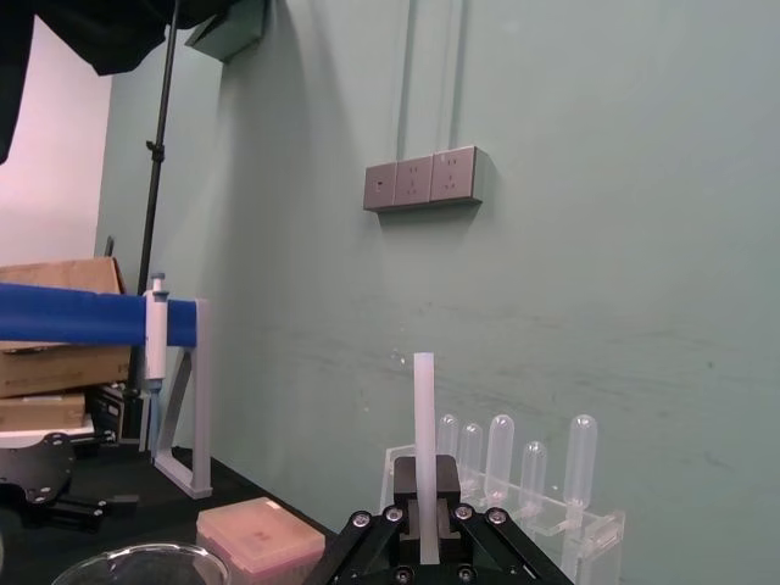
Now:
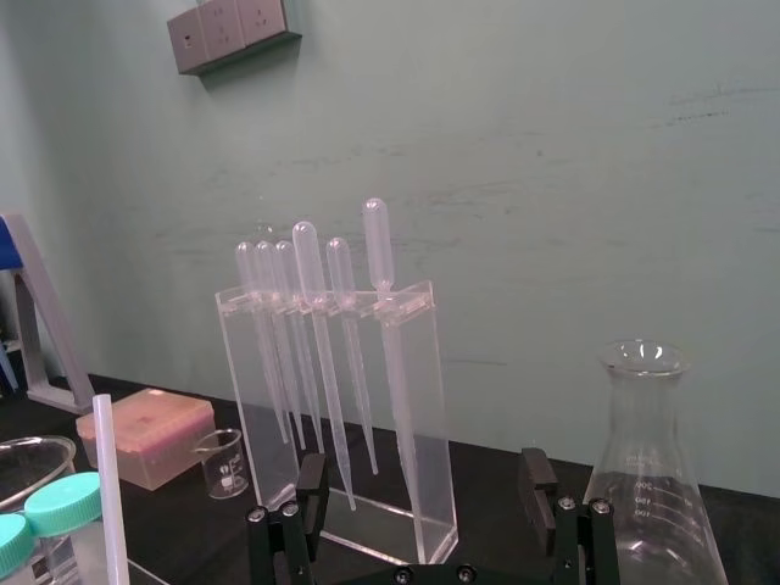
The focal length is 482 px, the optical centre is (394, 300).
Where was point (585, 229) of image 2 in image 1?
[756, 460]
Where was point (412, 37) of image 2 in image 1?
[590, 226]
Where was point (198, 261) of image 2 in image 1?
[324, 369]
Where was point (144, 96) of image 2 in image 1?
[325, 219]
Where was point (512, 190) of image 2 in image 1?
[671, 394]
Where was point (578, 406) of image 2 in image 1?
out of view
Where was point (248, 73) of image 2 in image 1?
[422, 221]
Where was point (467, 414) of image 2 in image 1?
out of view
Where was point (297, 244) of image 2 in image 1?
[494, 436]
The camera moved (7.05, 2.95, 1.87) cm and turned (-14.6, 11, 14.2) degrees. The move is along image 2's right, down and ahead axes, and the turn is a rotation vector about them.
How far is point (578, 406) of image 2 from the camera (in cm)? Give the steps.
Match in image 1: out of view, so can't triangulate
Estimated depth ≈ 66.7 cm
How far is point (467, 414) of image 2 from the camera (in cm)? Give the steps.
Match in image 1: out of view, so can't triangulate
Estimated depth ≈ 77.0 cm
